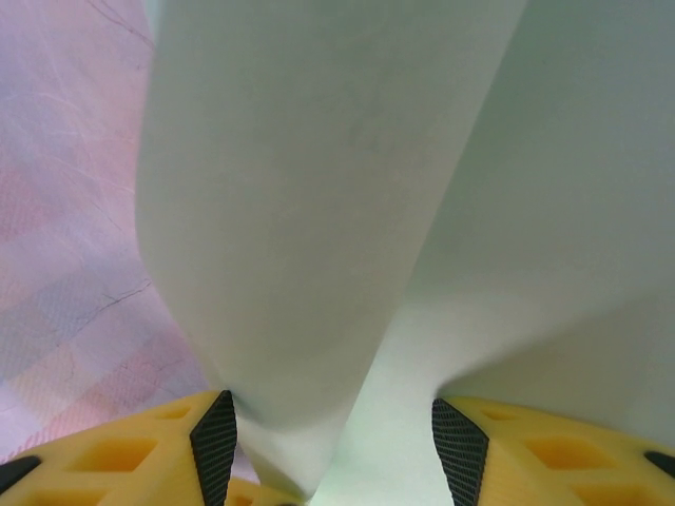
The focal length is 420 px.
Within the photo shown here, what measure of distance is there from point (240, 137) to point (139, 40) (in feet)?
0.09

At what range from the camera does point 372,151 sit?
0.211 feet

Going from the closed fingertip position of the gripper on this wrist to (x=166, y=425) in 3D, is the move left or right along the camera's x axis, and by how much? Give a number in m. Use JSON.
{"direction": "left", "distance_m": 0.031}

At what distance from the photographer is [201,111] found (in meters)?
0.08

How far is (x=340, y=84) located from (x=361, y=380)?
0.217ft

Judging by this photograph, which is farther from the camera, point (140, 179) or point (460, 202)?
point (140, 179)

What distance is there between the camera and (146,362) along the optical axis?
5.91 inches

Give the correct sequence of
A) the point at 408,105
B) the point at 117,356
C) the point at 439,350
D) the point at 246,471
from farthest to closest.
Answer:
the point at 117,356 → the point at 246,471 → the point at 439,350 → the point at 408,105

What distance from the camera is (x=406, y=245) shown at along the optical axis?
0.07 meters

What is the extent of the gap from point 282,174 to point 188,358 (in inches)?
3.39

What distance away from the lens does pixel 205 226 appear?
91 mm

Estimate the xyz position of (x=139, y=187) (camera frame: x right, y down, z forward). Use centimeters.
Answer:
(-4.7, -1.6, 10.0)

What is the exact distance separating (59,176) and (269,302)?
7.4 cm

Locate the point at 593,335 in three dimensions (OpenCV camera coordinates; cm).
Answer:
(4.2, 1.3, 6.6)

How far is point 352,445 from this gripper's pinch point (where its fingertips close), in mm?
29

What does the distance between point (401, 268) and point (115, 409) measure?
7.09 inches

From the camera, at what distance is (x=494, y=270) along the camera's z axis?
0.07m

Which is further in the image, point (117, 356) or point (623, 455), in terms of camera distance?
point (117, 356)

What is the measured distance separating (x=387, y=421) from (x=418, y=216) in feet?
0.19

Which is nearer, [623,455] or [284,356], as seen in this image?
[623,455]

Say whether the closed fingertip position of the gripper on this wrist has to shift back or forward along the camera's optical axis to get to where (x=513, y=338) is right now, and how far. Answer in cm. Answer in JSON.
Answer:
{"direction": "back", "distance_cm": 2.0}

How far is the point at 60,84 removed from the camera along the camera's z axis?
3.72 inches

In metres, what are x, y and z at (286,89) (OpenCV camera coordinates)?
(-0.007, -0.026, 0.065)

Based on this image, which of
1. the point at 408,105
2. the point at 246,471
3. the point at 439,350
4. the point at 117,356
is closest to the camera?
the point at 408,105

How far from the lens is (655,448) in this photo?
63 millimetres

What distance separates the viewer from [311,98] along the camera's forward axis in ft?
0.21

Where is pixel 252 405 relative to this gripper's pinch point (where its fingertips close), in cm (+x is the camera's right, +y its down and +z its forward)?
(-2.2, 0.4, 1.3)
